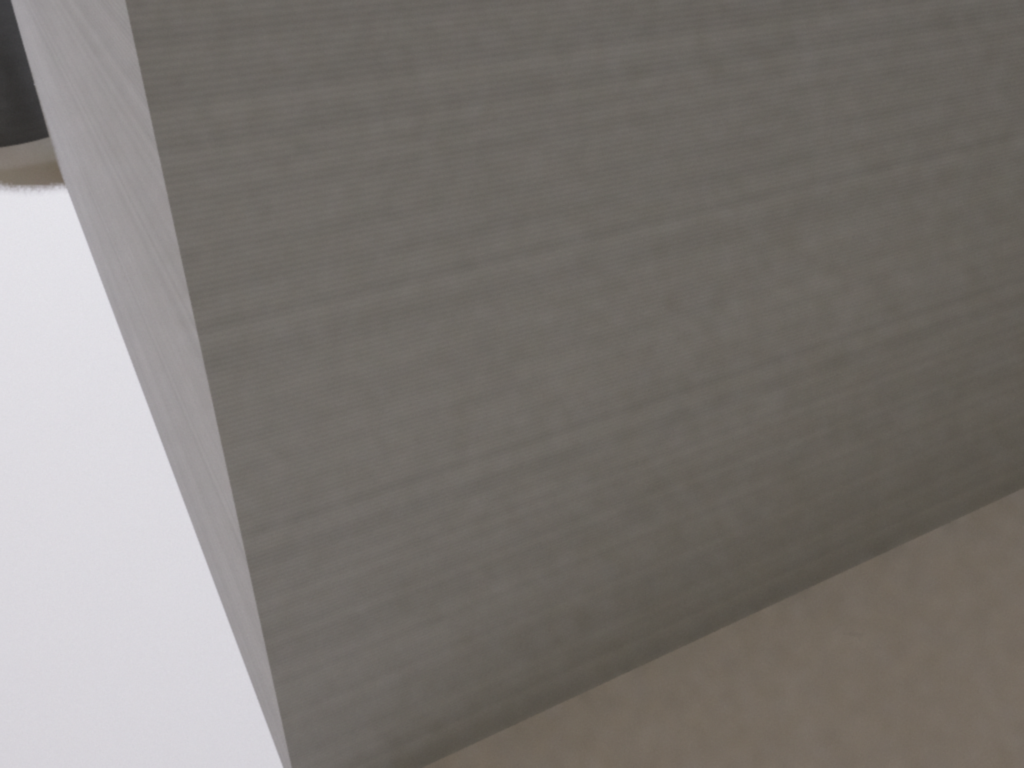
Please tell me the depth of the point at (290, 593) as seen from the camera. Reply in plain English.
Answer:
The point at (290, 593) has a depth from the camera of 10.9 cm.
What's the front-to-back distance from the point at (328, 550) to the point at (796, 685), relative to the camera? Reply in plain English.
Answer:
Subtracting the depth of the point at (328, 550) from that of the point at (796, 685) gives 4.3 cm.
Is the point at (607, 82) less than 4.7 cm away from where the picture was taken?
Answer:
no
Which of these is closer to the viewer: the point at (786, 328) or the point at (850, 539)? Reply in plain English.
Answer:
In the depth comparison of the point at (786, 328) and the point at (850, 539), the closer one is the point at (786, 328).
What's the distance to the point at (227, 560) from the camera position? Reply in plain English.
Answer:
Measured from the camera, the point at (227, 560) is 12.8 cm away.
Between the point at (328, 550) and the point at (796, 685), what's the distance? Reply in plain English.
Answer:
Straight-line distance, the point at (328, 550) to the point at (796, 685): 8.6 cm.
